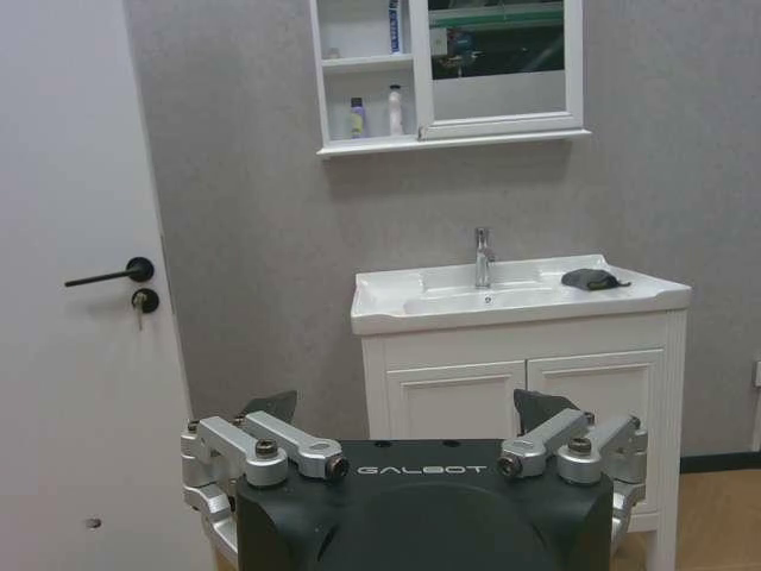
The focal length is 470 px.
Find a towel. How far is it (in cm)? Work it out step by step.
Position in the image: (591, 280)
Edges: (561, 279), (616, 279)
Apparent size = 616 - 561 = 55 px
Real size: about 15.6 cm
Distance from the camera = focal length * real size / apparent size = 470 * 15.6 / 55 = 133.3 cm
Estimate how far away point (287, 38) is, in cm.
138.3
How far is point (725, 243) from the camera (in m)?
1.516
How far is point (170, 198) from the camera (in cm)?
145.2
